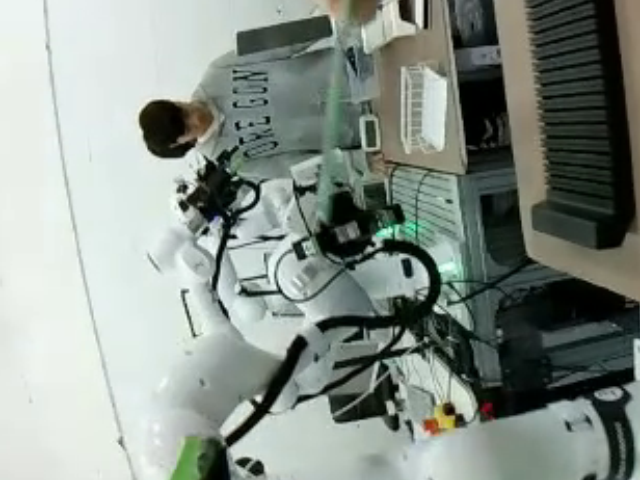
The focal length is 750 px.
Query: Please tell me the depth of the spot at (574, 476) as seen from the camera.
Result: 34.3 in
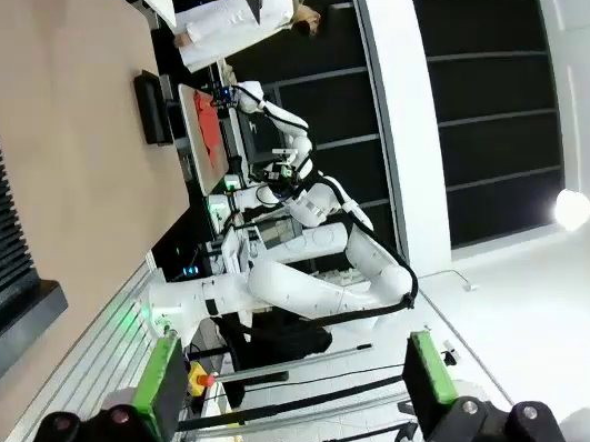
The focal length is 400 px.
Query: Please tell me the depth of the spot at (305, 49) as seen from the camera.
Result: 174.5 in
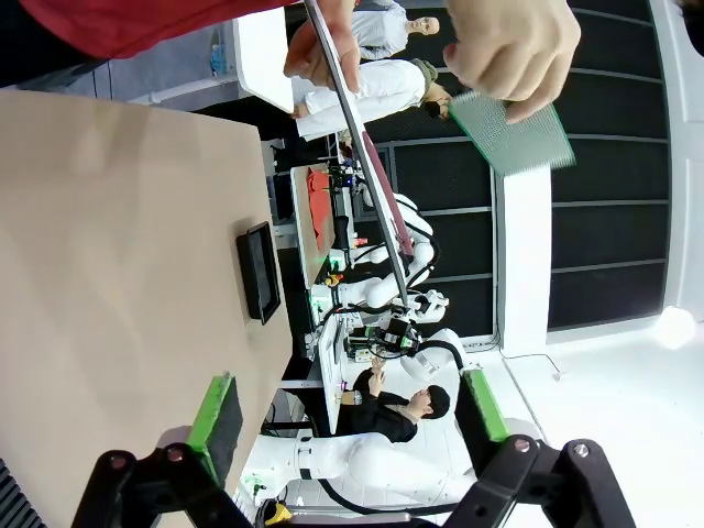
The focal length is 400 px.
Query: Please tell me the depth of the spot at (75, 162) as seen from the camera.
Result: 11.7 in
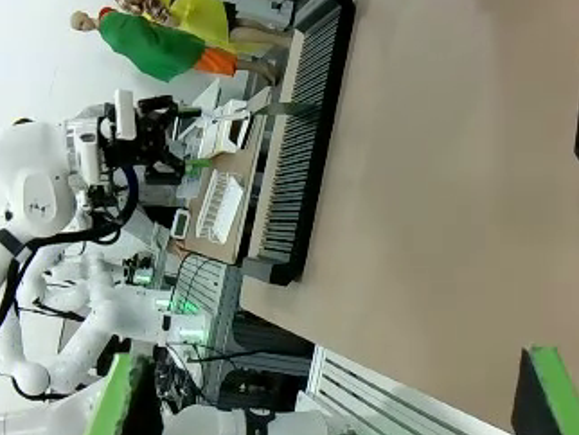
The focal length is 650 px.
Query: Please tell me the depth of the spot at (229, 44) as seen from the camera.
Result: 194.8 in
